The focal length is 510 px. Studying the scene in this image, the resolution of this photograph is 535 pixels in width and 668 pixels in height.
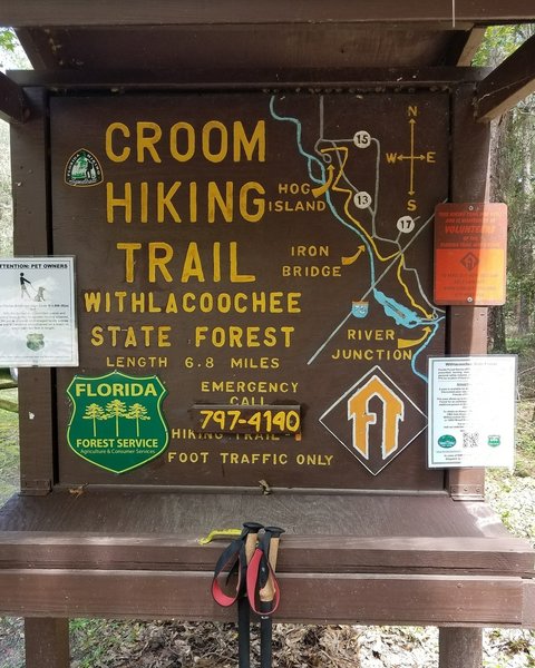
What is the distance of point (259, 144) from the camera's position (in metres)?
2.04

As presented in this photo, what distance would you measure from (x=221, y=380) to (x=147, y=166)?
91 centimetres

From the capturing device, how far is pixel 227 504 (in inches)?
79.0

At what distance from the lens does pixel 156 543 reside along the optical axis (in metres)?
1.67

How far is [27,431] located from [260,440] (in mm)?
957

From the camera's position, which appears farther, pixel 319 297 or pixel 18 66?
pixel 18 66

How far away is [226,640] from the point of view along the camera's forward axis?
3188 mm

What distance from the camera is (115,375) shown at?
2096 mm

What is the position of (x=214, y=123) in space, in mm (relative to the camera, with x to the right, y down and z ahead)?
(-211, -842, 2041)

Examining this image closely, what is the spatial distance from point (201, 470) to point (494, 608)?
1146 millimetres

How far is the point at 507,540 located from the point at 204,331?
1312 millimetres

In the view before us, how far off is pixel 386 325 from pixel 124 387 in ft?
3.59

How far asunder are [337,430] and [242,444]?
0.39 metres

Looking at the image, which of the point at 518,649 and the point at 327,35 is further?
the point at 518,649

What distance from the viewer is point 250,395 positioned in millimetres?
2084

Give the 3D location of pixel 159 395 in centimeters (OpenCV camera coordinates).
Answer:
(-44, 25, 209)

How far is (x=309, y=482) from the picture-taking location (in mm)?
2090

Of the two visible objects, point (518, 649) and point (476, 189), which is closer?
point (476, 189)

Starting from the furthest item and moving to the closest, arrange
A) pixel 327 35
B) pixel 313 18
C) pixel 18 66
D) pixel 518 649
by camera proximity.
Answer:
pixel 18 66, pixel 518 649, pixel 327 35, pixel 313 18

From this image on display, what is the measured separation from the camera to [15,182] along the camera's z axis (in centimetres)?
206

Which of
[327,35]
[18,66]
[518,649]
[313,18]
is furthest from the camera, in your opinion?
[18,66]

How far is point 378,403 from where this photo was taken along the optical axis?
6.79 feet

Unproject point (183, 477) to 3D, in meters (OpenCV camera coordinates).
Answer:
(-0.35, 0.59, 2.11)
